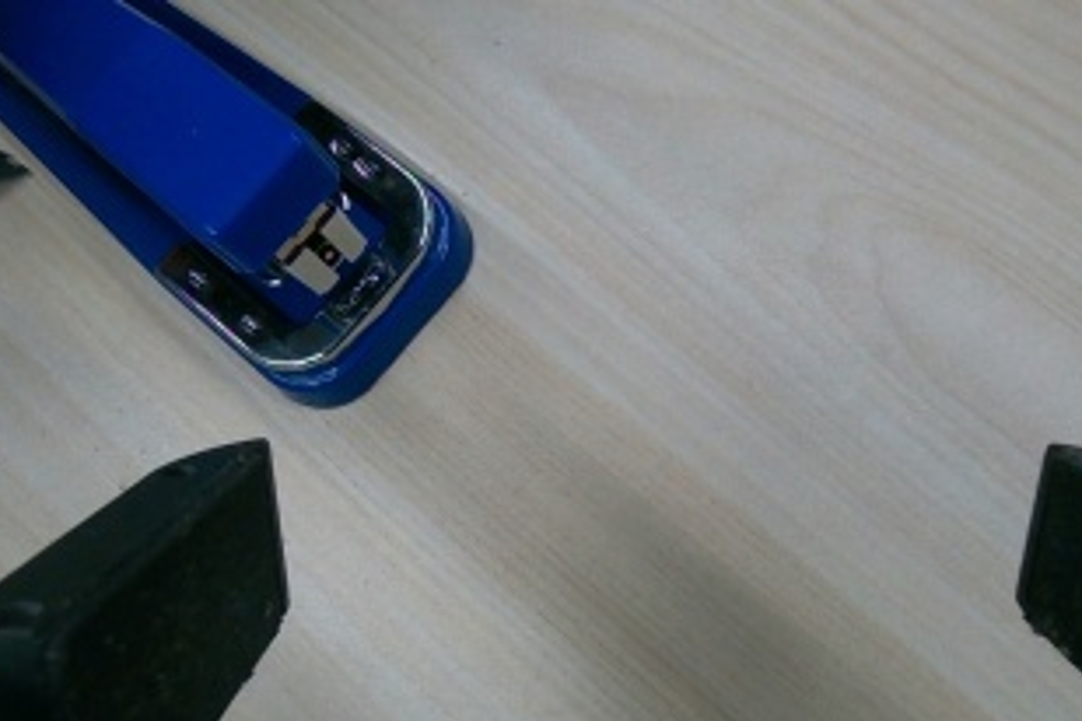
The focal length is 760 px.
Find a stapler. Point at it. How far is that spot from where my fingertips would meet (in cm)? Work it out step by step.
Where the fingertips would meet: at (644, 463), depth ~ 11.2 cm
Stapler: at (292, 232), depth ~ 12.6 cm
Forward = object depth - fingertip depth = 12.6 - 11.2 = 1.4 cm
Right of the fingertips ~ -5.7 cm
Down from the fingertips ~ -3.8 cm
Straight-line distance = sqrt(forward**2 + right**2 + down**2) = sqrt(1.4**2 + (-5.7)**2 + (-3.8)**2) = 7.0 cm
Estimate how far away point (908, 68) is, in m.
0.178
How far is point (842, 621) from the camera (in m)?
0.155
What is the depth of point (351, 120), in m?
0.189
